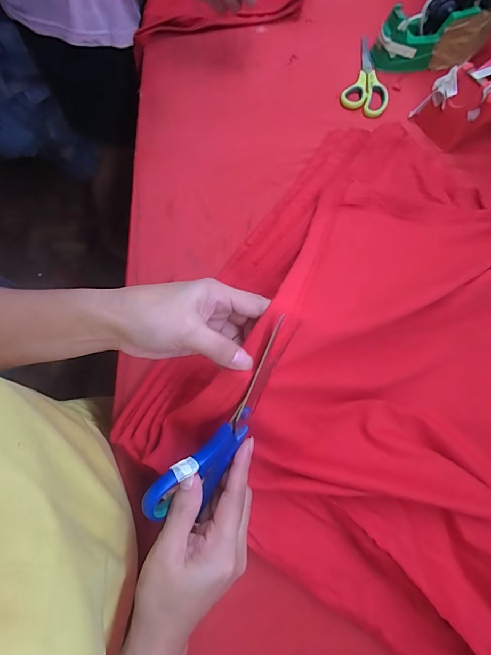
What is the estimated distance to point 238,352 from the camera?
0.259 metres

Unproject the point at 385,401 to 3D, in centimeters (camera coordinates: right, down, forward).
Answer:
(14.2, 7.6, 36.8)

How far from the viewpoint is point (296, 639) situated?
0.334 metres

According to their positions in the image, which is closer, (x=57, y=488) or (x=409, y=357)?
(x=57, y=488)

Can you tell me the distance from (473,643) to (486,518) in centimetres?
9.3

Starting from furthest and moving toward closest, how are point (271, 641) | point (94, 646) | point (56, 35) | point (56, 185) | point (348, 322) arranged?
point (56, 185), point (56, 35), point (271, 641), point (348, 322), point (94, 646)

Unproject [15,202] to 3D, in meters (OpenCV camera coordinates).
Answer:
(-1.043, -0.565, 1.512)

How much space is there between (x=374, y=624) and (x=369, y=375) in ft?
0.728

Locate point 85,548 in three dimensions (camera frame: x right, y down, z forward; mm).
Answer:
(-107, 146, 230)

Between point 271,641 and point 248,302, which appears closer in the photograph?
point 248,302

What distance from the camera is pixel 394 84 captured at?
58.8 centimetres

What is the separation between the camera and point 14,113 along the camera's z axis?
1.140 metres

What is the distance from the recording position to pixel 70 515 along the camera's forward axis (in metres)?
0.229

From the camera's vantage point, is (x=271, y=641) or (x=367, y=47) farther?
(x=367, y=47)

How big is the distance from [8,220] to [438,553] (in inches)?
75.94

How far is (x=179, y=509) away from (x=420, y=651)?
0.873 feet

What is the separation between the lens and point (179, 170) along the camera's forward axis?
0.497 meters

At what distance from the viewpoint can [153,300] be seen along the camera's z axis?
0.788 feet

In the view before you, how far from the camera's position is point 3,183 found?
1.427 m

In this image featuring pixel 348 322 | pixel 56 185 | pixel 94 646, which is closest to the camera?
pixel 94 646

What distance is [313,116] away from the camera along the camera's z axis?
547 millimetres

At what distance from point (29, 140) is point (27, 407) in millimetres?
1399

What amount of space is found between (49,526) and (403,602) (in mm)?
312
